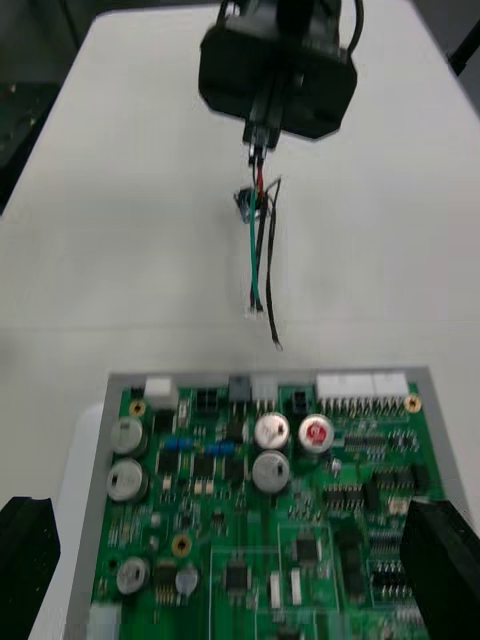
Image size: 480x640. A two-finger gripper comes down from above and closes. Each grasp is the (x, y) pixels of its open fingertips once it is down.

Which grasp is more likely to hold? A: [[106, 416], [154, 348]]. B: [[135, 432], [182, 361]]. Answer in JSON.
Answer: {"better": "B", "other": "misses"}

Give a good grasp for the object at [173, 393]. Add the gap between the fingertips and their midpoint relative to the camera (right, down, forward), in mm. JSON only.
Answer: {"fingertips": [[136, 396], [192, 399]], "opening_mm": 32, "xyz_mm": [-40, 43, 221]}

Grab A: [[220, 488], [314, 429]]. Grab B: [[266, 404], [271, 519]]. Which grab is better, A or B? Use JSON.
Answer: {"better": "B", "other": "blocked"}

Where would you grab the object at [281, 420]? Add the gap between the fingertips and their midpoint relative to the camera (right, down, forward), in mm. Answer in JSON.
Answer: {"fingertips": [[263, 527], [278, 398]], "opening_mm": 66, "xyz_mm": [19, 71, 203]}

